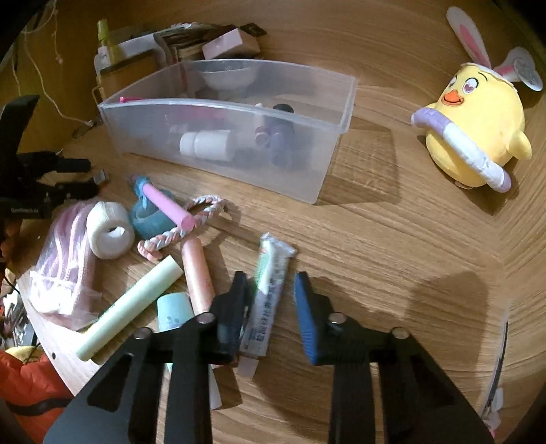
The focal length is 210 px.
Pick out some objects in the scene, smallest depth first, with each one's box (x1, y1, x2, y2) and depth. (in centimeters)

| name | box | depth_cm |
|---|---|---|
| pink marker | [133, 176, 195, 232] | 10.1 |
| orange marker | [182, 236, 215, 316] | 10.3 |
| white ointment tube | [75, 256, 183, 361] | 11.2 |
| braided rope | [137, 195, 225, 262] | 11.8 |
| clear plastic bin | [99, 59, 357, 203] | 12.0 |
| white yarn roll | [87, 201, 135, 259] | 12.1 |
| blue tape roll | [129, 190, 176, 239] | 12.9 |

